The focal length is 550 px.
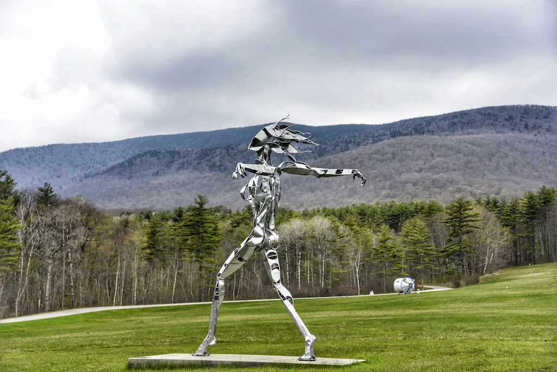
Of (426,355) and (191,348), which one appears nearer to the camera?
(426,355)

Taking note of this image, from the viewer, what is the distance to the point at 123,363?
1539 cm

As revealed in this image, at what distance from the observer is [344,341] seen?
1912cm

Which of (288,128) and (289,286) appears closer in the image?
(288,128)

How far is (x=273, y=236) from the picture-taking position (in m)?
14.8

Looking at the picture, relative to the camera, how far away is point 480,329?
2050 cm

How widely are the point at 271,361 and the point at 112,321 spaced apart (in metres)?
29.1

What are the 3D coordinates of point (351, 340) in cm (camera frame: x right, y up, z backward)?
(255, -541, -1930)

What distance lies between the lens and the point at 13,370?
1457 cm

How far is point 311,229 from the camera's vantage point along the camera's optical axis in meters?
76.4

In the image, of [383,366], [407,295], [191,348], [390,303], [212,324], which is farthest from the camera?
[407,295]

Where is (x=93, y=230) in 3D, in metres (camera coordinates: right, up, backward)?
(-23.05, -5.57, -68.50)

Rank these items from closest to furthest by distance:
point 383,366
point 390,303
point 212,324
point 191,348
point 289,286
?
1. point 383,366
2. point 212,324
3. point 191,348
4. point 390,303
5. point 289,286

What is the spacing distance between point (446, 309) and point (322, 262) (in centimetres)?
4513

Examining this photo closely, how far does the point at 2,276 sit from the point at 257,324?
1323 inches

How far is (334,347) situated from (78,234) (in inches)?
1960

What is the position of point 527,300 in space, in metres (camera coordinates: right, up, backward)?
(15.20, -6.99, -33.44)

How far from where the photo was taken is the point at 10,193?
71.7 meters

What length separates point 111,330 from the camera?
2964 centimetres

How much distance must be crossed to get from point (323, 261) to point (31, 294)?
1418 inches

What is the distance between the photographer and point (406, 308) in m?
36.2

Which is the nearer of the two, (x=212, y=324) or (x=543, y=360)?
(x=543, y=360)

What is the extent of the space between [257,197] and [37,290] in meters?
55.3
